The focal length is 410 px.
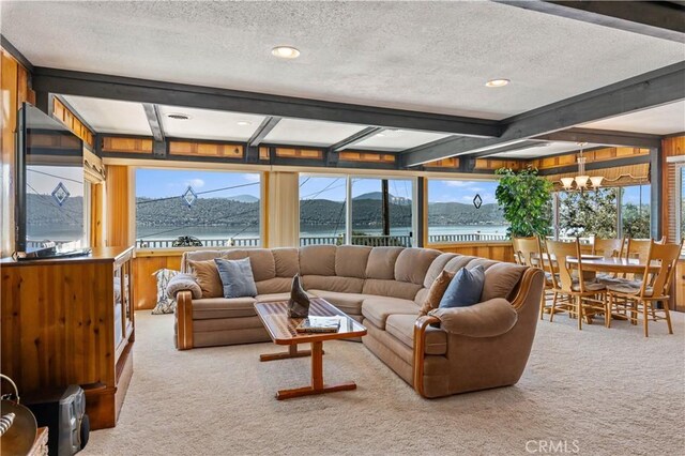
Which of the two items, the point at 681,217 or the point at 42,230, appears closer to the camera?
the point at 42,230

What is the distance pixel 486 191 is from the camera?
819 centimetres

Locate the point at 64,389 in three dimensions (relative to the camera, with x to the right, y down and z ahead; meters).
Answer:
(-1.61, 0.94, 2.36)

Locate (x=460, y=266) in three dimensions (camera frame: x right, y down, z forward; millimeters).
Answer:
(1102, 354, 3779)

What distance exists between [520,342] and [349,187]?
438cm

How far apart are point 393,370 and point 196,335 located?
2008mm

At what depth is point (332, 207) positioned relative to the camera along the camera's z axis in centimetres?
698

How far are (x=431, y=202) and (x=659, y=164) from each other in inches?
135

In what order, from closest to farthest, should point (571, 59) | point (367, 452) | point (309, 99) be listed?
point (367, 452) < point (571, 59) < point (309, 99)

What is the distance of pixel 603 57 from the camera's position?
282 centimetres

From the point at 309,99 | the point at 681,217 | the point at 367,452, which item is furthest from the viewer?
the point at 681,217

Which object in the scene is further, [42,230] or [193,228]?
[193,228]

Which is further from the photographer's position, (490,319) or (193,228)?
(193,228)

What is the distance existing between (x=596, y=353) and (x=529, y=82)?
8.46 ft

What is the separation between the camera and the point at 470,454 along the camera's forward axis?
7.20 feet

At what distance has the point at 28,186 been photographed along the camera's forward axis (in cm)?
247

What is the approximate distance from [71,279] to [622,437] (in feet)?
11.1

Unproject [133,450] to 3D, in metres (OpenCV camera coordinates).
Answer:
(-1.17, 1.24, 2.27)

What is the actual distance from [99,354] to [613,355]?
423cm

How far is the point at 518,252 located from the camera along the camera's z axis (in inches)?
230

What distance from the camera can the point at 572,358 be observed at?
3709mm

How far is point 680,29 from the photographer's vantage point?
6.88 ft

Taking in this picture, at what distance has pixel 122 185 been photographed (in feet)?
18.6
